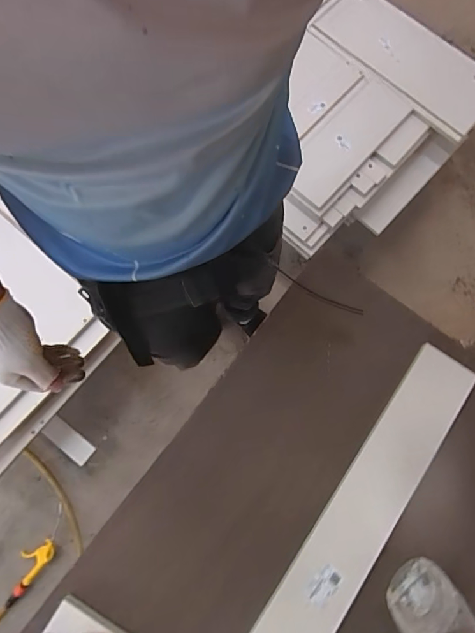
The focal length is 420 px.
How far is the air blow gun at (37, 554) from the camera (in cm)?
119.0
